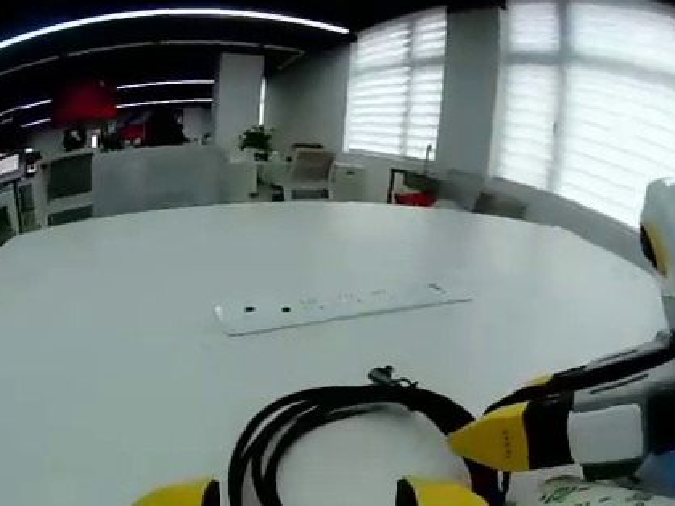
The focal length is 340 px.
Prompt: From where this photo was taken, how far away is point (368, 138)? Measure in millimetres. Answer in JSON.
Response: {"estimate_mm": 4113}

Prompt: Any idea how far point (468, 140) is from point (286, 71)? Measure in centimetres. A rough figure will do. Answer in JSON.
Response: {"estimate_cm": 433}

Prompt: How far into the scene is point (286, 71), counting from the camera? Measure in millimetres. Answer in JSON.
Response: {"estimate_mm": 5755}

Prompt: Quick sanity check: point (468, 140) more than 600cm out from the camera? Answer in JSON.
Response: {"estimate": false}

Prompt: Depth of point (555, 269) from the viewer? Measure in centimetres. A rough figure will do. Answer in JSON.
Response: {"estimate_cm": 64}

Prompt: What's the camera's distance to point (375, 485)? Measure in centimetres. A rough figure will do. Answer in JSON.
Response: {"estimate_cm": 14}

